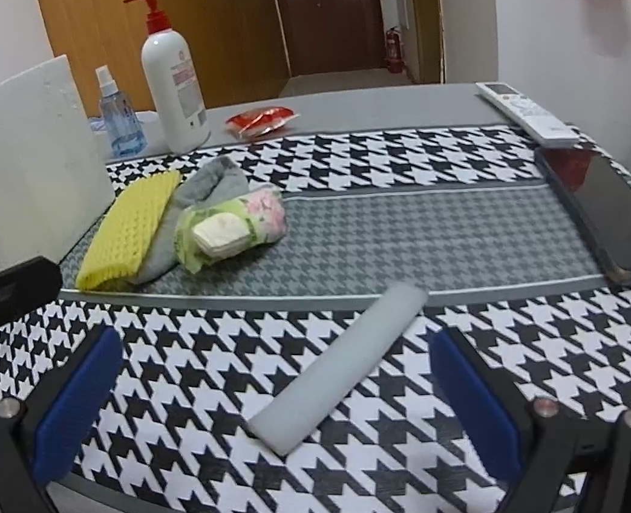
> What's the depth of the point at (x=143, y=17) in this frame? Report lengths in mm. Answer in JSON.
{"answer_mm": 1124}
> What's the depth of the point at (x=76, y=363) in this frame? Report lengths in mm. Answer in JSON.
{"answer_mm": 80}
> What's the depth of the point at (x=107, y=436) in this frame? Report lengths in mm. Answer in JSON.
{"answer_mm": 147}
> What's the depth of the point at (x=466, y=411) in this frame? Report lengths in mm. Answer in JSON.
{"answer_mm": 88}
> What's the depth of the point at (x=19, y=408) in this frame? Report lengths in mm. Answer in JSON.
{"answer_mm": 58}
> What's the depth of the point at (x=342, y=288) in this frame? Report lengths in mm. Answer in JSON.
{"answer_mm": 211}
